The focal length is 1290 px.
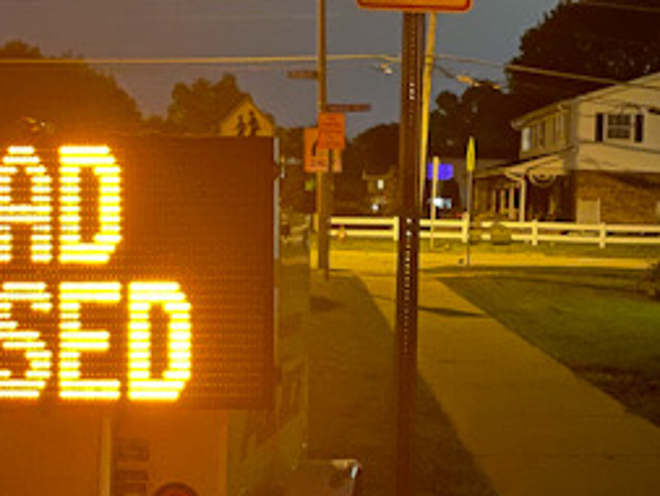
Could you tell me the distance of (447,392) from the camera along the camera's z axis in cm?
1182

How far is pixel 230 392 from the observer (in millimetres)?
3934

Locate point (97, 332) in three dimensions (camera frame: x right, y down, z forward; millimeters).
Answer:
(-688, 252, 3948)

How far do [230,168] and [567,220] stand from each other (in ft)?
163

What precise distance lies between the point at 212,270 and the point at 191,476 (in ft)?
2.42

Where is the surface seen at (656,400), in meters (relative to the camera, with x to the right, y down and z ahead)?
(2.91, 1.37, 11.39)

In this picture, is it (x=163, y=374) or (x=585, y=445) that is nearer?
(x=163, y=374)

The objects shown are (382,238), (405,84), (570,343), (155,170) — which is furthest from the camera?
(382,238)

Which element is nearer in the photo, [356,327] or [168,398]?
[168,398]

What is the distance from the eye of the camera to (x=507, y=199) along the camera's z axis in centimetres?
6355

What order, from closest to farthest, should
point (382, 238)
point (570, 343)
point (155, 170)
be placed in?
1. point (155, 170)
2. point (570, 343)
3. point (382, 238)

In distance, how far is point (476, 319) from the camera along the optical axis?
60.7ft

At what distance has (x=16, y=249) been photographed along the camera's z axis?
12.9 ft

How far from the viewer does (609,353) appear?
48.5ft

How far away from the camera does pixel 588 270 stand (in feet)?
101

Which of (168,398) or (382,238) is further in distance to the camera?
(382,238)

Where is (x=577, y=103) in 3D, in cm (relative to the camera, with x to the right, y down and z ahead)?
(992, -579, 5104)

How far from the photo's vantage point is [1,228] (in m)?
3.94

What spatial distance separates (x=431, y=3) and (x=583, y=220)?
46.2 metres

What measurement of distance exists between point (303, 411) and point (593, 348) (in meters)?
9.82

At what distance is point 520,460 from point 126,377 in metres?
5.29

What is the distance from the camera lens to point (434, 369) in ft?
43.8

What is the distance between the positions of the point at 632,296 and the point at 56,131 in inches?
803
